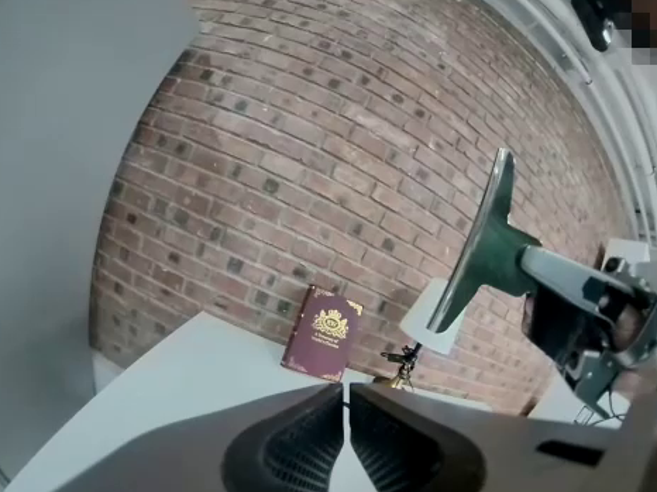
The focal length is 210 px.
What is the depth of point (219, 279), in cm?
55.0
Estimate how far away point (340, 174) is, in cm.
54.3
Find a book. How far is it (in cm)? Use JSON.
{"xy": [326, 326], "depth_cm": 54.0}
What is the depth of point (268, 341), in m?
0.587
